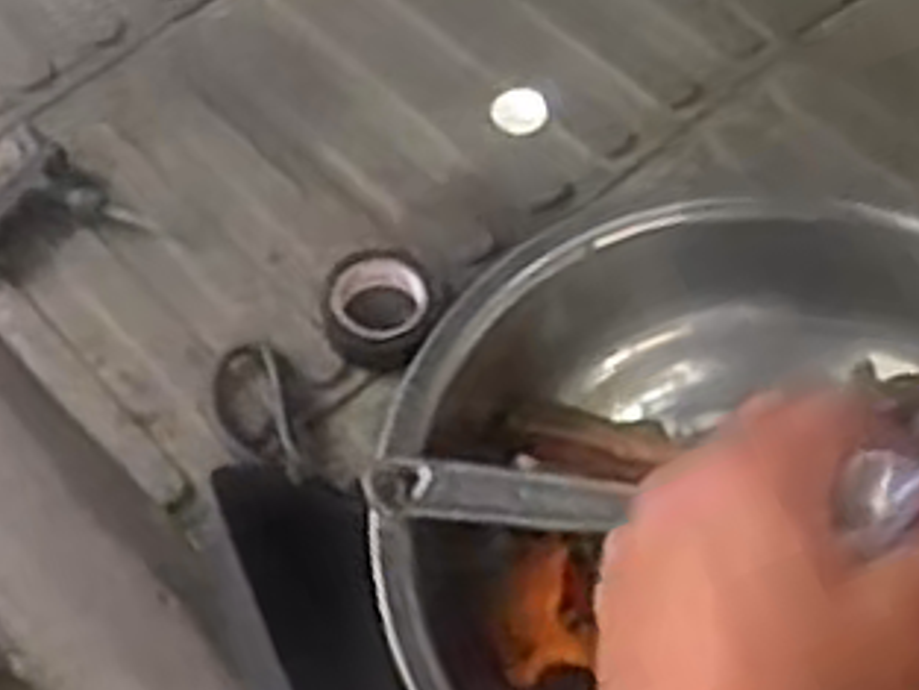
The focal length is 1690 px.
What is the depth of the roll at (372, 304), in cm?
99.5
